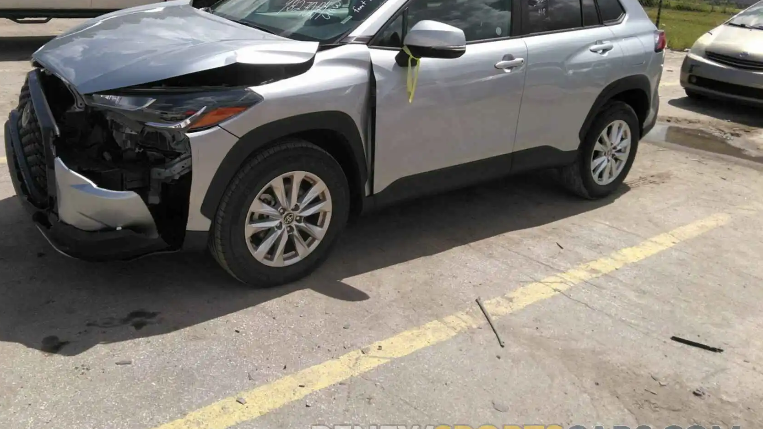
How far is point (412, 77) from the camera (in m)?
3.69
